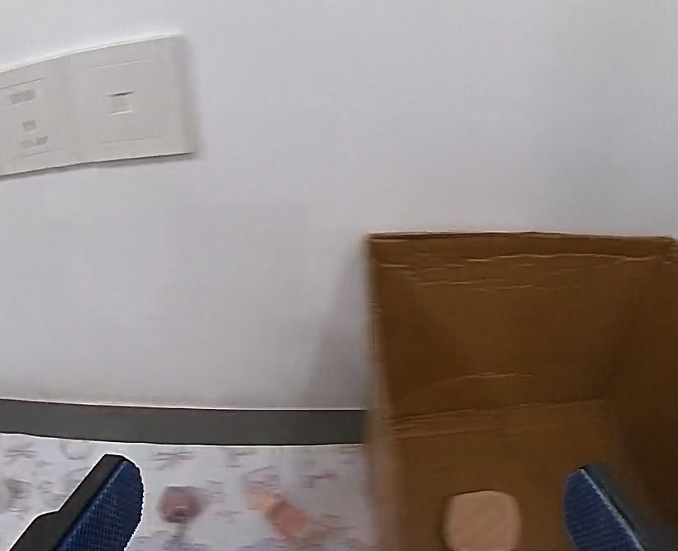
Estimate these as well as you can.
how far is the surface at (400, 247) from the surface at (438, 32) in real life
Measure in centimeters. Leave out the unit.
16
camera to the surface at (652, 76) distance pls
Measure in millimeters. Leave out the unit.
290
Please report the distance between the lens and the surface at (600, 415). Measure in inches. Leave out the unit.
19
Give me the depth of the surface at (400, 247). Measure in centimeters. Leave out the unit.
39
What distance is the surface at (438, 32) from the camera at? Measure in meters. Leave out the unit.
0.32
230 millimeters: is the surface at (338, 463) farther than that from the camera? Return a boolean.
True
